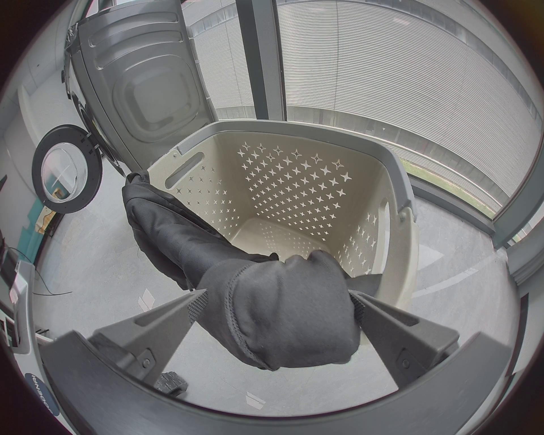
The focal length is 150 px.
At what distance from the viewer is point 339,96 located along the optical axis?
476 millimetres

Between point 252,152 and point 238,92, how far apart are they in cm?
61.9

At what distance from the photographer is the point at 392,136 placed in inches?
18.85

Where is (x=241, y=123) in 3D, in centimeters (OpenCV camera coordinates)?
(-6.3, -19.3, 26.6)

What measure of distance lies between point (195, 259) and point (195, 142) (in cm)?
26.1

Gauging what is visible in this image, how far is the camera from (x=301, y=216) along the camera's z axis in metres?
0.401

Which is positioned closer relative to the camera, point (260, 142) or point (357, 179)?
point (357, 179)

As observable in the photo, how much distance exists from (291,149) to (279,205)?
0.178m

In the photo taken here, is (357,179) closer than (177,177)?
Yes

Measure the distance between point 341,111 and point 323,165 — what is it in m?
0.502

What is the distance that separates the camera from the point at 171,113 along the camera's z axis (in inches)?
14.02

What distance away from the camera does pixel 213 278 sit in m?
0.108

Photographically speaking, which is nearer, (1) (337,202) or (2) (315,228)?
(1) (337,202)

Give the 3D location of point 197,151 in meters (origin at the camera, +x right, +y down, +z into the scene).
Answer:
(-0.163, -0.144, 0.282)

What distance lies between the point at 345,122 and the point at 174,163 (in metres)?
0.689

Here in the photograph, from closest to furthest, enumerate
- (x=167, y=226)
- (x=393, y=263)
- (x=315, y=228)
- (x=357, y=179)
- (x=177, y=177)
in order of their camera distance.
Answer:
1. (x=393, y=263)
2. (x=167, y=226)
3. (x=357, y=179)
4. (x=177, y=177)
5. (x=315, y=228)

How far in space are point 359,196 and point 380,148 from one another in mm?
95

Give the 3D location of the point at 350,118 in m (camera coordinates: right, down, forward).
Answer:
(0.342, -0.437, 0.529)

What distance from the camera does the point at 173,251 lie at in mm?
149

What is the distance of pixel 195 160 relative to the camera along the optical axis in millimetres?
289

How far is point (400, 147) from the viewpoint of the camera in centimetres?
48.3

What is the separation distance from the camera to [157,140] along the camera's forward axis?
353 mm

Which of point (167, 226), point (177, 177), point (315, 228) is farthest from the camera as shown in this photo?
point (315, 228)
